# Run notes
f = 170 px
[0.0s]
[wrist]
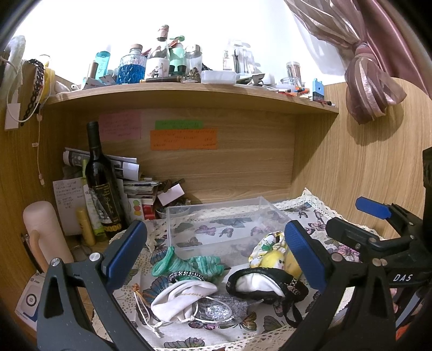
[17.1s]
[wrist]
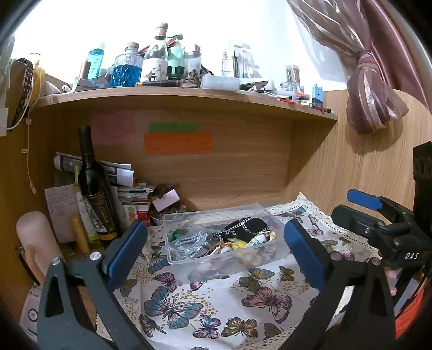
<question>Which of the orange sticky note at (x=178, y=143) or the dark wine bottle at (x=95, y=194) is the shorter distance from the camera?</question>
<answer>The dark wine bottle, I think.</answer>
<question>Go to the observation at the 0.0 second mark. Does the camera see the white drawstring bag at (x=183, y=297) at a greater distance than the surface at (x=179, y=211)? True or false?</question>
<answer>false</answer>
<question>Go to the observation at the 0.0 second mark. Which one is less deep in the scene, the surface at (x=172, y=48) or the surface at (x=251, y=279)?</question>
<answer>The surface at (x=251, y=279) is closer to the camera.</answer>
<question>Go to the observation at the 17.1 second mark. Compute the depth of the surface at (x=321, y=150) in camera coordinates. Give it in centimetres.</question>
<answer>Roughly 46.0 cm.</answer>
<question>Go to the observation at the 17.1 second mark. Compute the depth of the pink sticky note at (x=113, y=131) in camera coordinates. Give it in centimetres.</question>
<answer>I'd say 40.4 cm.</answer>
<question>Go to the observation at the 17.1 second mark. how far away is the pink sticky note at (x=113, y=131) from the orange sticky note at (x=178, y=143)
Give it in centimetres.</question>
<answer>About 20.6 cm.</answer>
